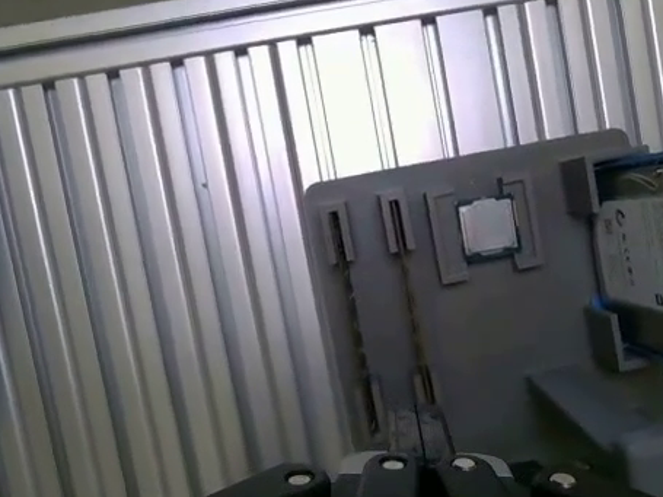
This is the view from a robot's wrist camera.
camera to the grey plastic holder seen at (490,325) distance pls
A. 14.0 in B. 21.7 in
A
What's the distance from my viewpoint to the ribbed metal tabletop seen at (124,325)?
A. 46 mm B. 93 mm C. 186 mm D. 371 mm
D
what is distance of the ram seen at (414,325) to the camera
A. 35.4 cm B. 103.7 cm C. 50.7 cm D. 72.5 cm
A
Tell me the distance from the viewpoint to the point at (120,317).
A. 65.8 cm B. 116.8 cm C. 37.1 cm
C
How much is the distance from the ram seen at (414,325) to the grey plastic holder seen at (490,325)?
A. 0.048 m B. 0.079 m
A
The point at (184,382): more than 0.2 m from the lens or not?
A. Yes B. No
A
